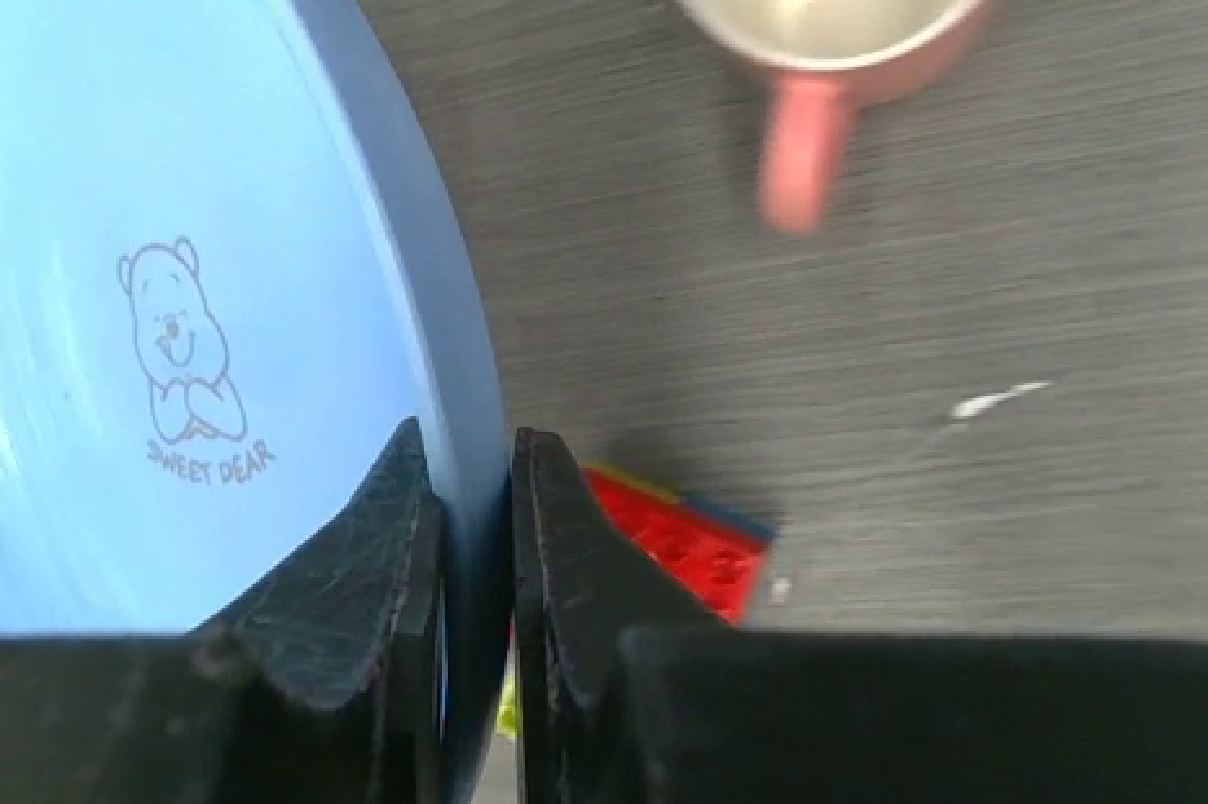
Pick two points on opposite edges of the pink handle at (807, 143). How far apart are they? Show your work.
Actual size ~ 3.7 cm
Edge pixels: (791, 230), (820, 77)
Size in the image = sqrt((820 - 791)**2 + (230 - 77)**2) = 156 px
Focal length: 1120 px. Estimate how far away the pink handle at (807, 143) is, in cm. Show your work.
Distance from the camera = focal length * actual size / size in the image = 1120 * 3.7 / 156 = 26.6 cm
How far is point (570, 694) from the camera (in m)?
0.066
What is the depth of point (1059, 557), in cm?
32.9
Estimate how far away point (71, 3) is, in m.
0.191
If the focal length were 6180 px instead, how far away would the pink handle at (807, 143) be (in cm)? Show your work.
Distance from the camera = focal length * actual size / size in the image = 6180 * 3.7 / 156 = 146.6 cm
